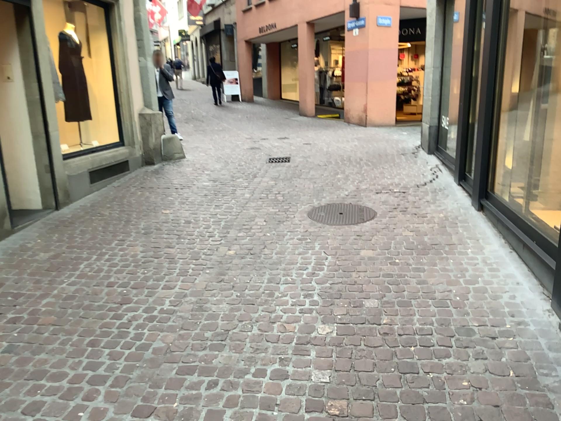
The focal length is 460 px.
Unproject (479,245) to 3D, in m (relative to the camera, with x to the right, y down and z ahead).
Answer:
(1.64, 0.28, 3.72)

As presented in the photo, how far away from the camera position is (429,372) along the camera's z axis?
7.51 feet

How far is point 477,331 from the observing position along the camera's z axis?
102 inches

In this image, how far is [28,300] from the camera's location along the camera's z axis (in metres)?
3.22

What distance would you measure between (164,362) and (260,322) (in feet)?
2.05

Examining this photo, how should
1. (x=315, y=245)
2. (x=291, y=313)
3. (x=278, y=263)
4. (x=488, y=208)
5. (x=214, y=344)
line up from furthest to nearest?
(x=488, y=208)
(x=315, y=245)
(x=278, y=263)
(x=291, y=313)
(x=214, y=344)

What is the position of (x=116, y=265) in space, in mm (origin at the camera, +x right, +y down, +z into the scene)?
(-1289, 441, 3750)

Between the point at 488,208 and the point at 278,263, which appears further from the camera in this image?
the point at 488,208

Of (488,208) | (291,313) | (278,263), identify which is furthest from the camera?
(488,208)

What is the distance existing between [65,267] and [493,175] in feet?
12.6

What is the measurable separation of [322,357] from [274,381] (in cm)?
31

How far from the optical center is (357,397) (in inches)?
85.4

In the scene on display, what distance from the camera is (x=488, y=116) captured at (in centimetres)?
433

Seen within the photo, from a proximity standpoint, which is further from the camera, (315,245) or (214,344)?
(315,245)

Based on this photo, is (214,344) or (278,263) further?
(278,263)

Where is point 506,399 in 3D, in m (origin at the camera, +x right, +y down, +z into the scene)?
(1.04, 0.85, 2.09)

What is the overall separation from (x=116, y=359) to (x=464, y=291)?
2.17 meters

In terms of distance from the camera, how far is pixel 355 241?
13.2ft

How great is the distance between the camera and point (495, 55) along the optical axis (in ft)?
13.8

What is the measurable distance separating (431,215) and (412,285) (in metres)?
1.56

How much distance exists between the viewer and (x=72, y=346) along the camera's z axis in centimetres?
267

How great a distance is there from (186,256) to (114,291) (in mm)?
723

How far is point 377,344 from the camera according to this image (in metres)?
2.55
